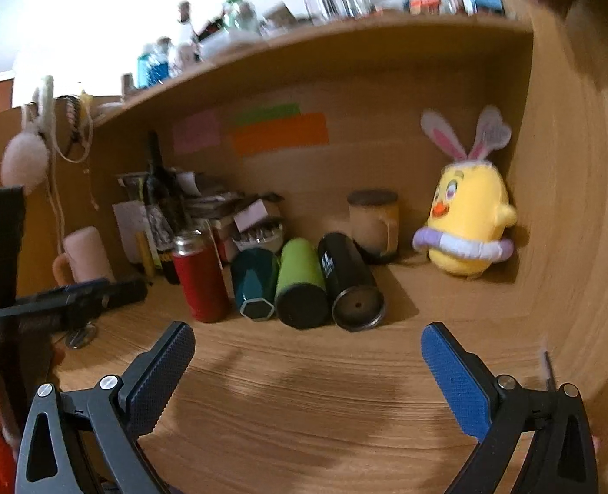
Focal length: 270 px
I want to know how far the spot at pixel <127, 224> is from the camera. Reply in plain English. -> 20.3 inches, roughly.
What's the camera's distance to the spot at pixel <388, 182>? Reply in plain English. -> 19.0 inches, roughly.
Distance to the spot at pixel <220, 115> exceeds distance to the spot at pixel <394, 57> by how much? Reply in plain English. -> Depth difference is 8.2 inches.
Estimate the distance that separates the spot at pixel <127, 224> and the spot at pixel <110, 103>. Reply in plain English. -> Around 11.3 inches, point to point.
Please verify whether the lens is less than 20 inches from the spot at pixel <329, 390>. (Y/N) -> Y
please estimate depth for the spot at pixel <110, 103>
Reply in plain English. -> Its depth is about 16.1 inches.
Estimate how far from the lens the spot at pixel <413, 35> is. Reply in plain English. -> Estimated at 9.1 inches.
